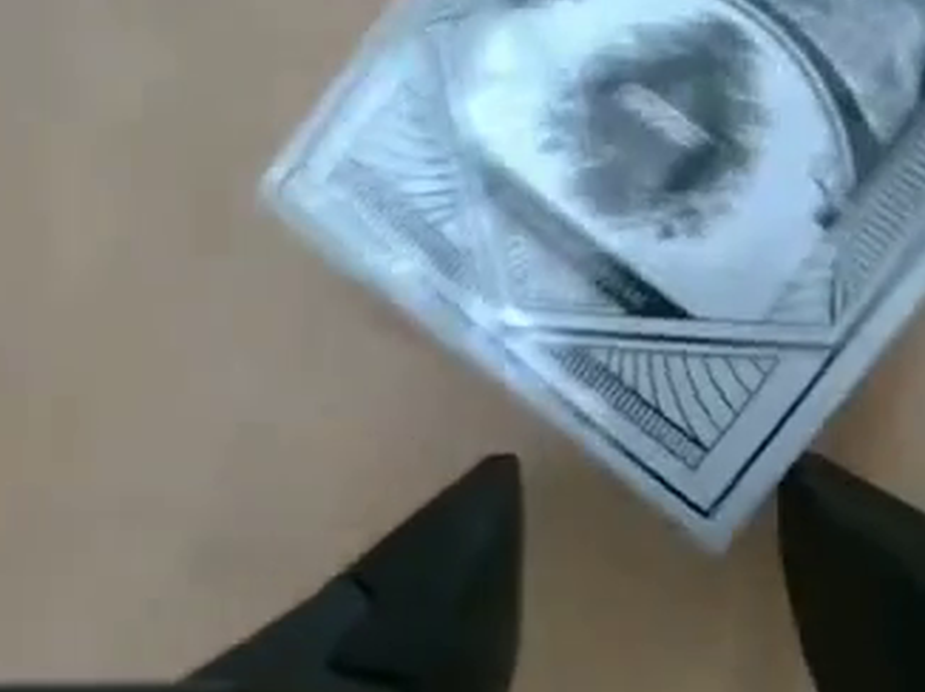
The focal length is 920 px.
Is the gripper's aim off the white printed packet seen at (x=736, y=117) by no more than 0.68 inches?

No.

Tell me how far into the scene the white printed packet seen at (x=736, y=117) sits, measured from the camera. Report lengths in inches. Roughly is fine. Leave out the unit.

4

